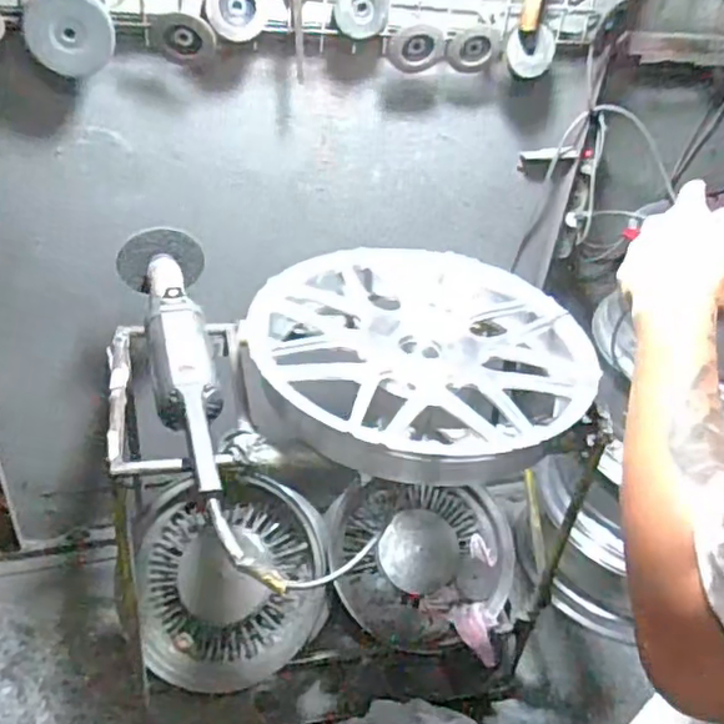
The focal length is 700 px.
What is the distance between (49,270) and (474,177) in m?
0.780

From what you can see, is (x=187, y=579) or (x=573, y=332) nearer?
(x=573, y=332)

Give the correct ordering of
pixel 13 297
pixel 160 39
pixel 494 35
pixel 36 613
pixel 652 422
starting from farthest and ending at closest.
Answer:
pixel 36 613
pixel 13 297
pixel 494 35
pixel 160 39
pixel 652 422

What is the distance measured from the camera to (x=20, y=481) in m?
1.385

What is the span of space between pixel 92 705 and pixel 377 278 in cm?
91.9

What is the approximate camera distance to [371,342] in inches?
39.94

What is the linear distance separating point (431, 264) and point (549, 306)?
8.16 inches

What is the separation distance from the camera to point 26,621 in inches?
54.16

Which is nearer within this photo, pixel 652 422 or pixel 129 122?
pixel 652 422

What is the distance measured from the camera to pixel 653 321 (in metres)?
0.468

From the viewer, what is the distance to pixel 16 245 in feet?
3.860

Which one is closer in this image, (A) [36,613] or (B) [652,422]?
(B) [652,422]

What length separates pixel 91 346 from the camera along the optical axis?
135.2 centimetres

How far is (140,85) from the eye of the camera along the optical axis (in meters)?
1.052

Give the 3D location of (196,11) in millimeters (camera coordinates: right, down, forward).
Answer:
(-232, -491, 989)

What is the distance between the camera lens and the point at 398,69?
112.8cm

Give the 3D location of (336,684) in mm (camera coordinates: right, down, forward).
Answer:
(-48, 601, 1313)

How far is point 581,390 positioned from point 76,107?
84.3 centimetres

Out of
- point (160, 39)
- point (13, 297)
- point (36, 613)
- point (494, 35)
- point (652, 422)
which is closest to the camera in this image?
point (652, 422)

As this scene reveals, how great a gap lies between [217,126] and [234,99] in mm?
57

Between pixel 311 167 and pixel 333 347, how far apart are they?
0.398 m

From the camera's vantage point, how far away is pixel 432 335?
1.038 meters

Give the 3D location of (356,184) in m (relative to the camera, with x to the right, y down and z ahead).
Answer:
(-0.010, -0.320, 1.269)
